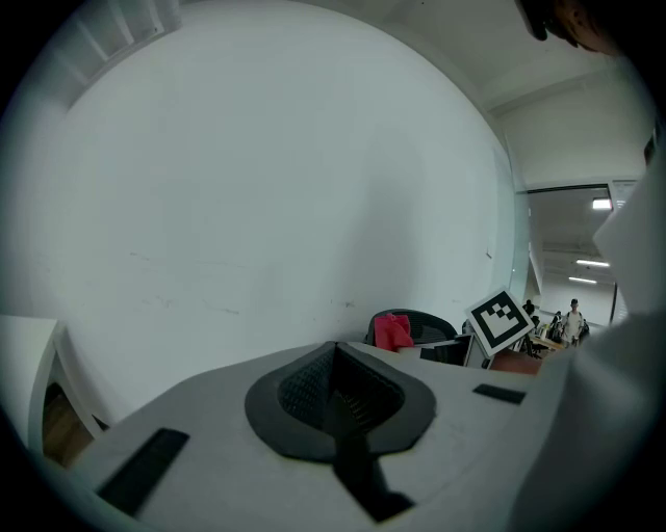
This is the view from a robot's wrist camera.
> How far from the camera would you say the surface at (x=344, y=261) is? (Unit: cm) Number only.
37.8
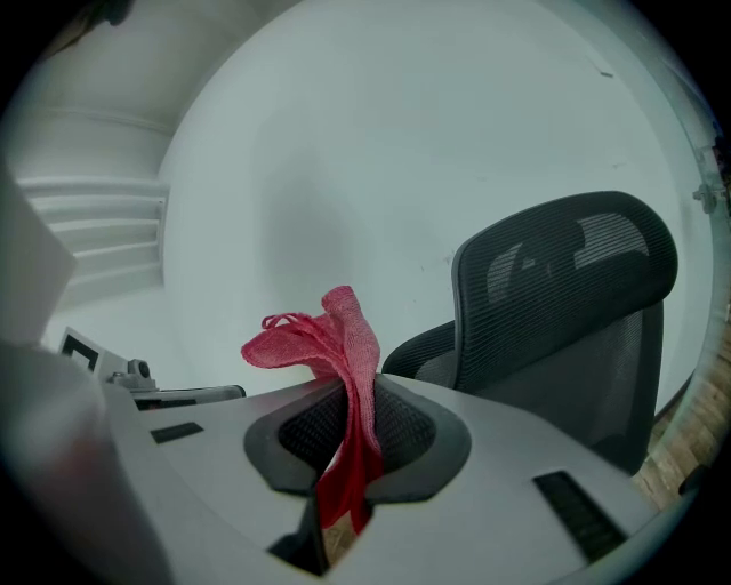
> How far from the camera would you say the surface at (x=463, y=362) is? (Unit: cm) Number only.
12.1
